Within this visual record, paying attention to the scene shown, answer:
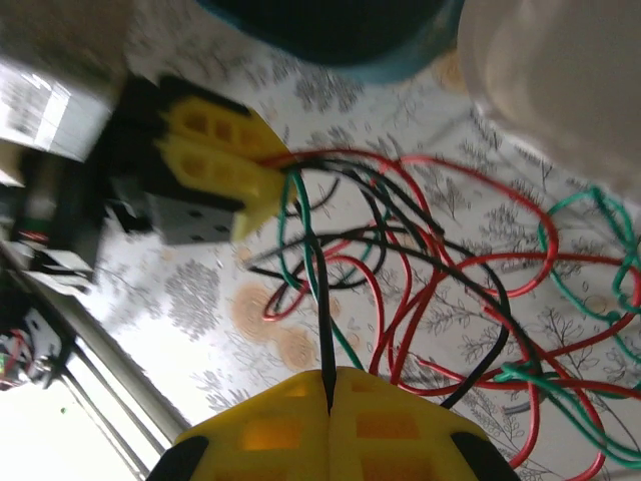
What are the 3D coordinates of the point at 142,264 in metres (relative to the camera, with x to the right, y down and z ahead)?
(-0.153, 0.020, 0.329)

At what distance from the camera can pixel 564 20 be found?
0.615 feet

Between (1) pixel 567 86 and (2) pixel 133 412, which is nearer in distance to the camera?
(1) pixel 567 86

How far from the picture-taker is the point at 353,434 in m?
0.064

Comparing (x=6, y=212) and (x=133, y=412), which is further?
(x=133, y=412)

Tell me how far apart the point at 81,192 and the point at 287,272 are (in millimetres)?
139

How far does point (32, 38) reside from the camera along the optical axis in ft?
0.246

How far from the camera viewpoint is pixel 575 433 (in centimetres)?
19.1

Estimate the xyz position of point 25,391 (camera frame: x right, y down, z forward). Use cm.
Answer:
(-31.9, 16.2, 41.4)

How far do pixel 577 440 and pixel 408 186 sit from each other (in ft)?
0.507

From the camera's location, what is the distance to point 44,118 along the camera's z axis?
0.297ft

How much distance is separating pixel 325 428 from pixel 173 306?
276 mm

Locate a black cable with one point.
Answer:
(321, 302)

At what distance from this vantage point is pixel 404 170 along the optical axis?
0.743ft

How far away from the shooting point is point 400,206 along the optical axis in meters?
0.229

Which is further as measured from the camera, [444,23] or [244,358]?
[244,358]

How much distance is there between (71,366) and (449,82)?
0.413 metres

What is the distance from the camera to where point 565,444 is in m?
0.193
